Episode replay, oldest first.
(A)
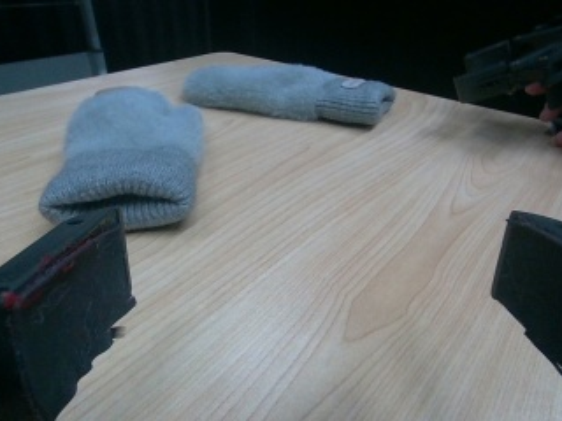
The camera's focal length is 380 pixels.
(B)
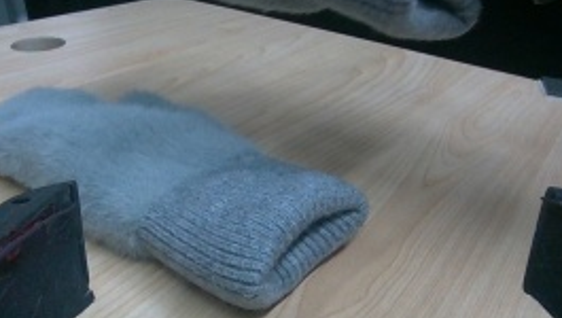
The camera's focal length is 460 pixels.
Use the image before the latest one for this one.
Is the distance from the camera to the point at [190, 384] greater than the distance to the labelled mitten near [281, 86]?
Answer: No.
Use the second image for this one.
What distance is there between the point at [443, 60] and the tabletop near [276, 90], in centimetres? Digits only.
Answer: 19.7
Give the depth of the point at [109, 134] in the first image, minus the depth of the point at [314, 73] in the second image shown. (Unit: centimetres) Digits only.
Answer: -15.2
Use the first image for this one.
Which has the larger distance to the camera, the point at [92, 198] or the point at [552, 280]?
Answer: point at [92, 198]
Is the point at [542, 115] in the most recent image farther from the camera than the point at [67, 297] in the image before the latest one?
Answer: Yes.
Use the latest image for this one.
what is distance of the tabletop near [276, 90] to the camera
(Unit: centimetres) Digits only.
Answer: 37.3
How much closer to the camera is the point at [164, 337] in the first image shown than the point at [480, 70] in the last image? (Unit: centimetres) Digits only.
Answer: 29.1
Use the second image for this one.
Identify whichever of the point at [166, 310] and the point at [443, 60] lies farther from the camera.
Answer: point at [443, 60]
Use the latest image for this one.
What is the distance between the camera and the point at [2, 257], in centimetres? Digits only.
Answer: 6.3
